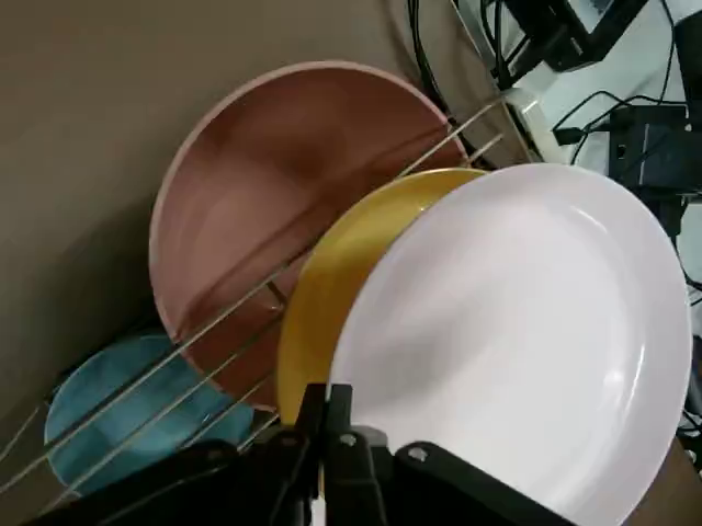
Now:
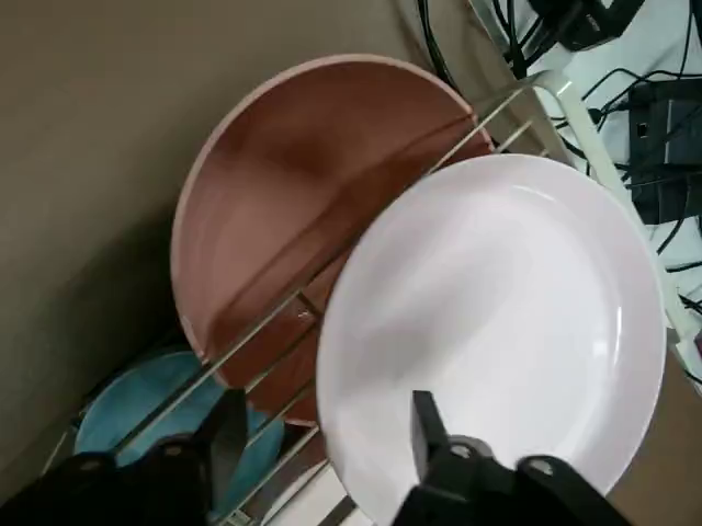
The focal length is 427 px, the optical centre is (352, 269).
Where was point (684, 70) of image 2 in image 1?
[664, 97]
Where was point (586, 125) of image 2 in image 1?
[551, 143]
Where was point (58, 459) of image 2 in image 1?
[30, 436]
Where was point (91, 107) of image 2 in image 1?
[85, 95]
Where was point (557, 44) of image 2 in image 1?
[542, 63]
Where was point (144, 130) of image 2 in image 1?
[135, 121]
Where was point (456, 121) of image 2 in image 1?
[434, 129]
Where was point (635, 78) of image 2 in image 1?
[617, 101]
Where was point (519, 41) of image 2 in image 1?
[505, 58]
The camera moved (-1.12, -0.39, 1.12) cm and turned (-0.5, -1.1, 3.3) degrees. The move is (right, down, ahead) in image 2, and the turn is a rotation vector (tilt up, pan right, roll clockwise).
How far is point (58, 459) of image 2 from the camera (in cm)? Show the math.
In image 1: (30, 436)
Lens distortion: small
Corrected for the turn = (30, 436) rotated by (0.5, 1.1, -3.3) degrees = (54, 447)
Parallax in y = 447 − 459 = -12 px
Pixels from centre = 447 − 269 = 178 px
Depth = (focal length × move down − pixels from centre × move ahead) ÷ parallax = (427 × (-0.39) − 178 × 1.12) ÷ (-12) = (-166.53 − 199.36) ÷ (-12) = -365.89 ÷ (-12) = 30.5 cm
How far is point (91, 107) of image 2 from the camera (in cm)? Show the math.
In image 1: (85, 95)
Lens distortion: small
Corrected for the turn = (85, 95) rotated by (0.5, 1.1, -3.3) degrees = (86, 108)
Parallax in x = 86 − 91 = -5 px, too small to triangulate
Depth by eye ≈ 28.7 cm
